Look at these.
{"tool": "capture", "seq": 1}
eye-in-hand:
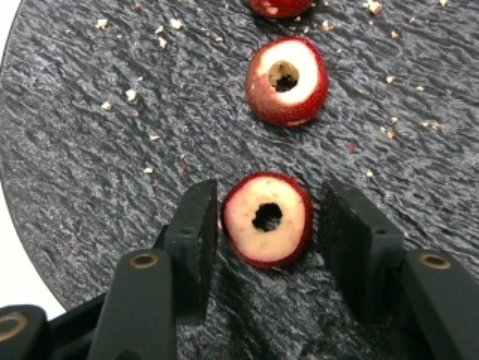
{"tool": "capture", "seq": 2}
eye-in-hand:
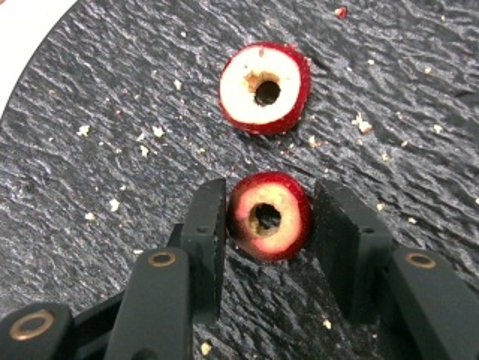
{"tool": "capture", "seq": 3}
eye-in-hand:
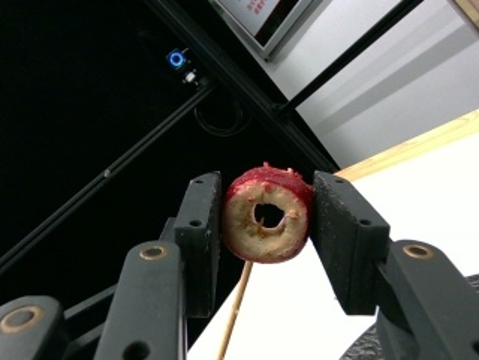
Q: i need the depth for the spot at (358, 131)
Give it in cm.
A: 155.8 cm
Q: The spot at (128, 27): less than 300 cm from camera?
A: yes
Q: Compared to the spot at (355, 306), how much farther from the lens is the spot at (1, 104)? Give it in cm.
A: 101.6 cm
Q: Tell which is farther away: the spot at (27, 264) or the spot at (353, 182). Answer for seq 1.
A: the spot at (27, 264)
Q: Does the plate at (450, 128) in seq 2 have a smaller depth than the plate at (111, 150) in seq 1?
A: yes
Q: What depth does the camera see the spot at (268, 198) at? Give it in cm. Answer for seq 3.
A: 8.3 cm
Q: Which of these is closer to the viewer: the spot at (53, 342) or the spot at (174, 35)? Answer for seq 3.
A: the spot at (53, 342)
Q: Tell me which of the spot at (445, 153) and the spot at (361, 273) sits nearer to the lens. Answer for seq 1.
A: the spot at (361, 273)
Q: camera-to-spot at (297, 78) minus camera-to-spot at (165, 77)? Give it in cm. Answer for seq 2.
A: -3.0 cm
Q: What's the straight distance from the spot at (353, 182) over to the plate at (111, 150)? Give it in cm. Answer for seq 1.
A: 9.6 cm
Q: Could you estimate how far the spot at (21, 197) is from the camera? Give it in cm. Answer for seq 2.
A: 13.4 cm
